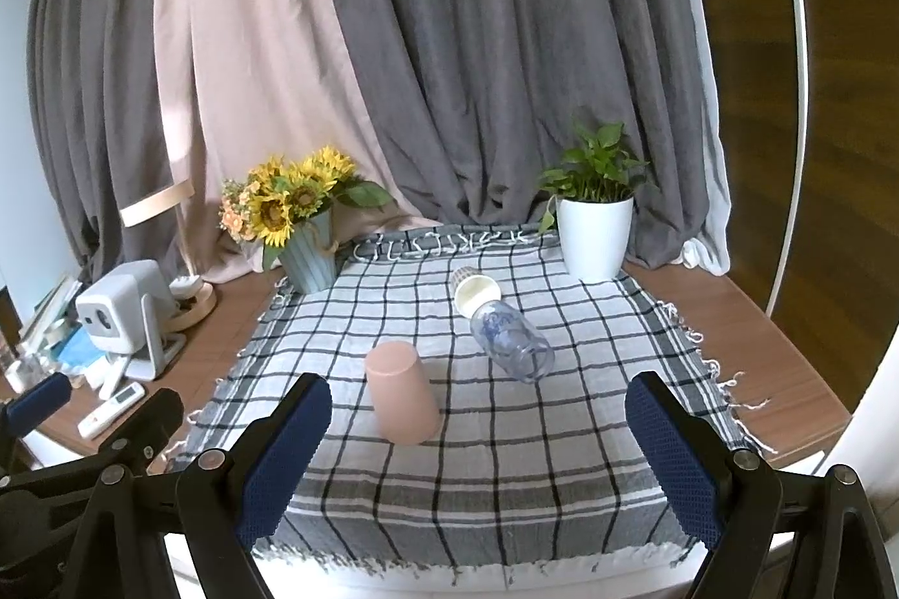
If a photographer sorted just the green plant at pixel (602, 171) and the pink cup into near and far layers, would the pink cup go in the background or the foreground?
the foreground

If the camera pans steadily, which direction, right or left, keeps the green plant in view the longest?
right

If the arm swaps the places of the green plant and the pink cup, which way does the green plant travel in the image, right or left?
left

